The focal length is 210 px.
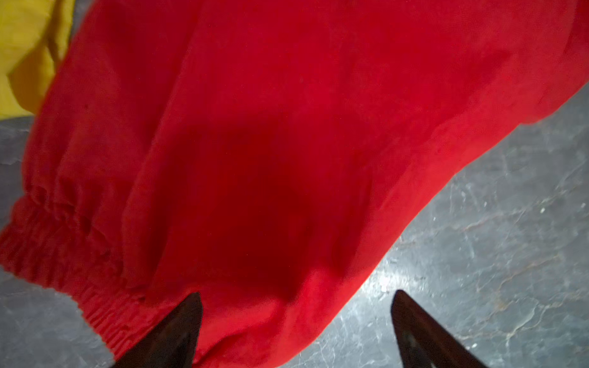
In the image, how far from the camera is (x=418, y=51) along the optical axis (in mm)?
144

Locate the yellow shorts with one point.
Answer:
[19,57]

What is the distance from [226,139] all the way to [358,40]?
0.358ft

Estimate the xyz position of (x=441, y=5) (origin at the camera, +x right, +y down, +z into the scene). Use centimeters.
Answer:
(9.9, -11.2, 14.2)

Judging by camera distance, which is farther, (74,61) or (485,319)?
(485,319)

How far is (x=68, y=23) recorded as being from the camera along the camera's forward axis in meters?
0.16

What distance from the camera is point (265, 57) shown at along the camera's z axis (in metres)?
0.14

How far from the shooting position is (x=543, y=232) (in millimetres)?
189

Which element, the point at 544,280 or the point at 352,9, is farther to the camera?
the point at 544,280

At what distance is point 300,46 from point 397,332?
0.16 metres

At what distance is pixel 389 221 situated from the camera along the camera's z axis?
0.517 feet

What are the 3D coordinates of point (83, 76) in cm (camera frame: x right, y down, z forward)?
(-14.2, -6.8, 14.5)

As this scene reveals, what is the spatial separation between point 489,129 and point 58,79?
309 mm

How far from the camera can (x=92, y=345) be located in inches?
6.86

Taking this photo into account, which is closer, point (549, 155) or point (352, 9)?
point (352, 9)

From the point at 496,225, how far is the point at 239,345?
23.3 cm

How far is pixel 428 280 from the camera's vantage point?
0.608 feet

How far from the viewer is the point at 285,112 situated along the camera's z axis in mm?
149
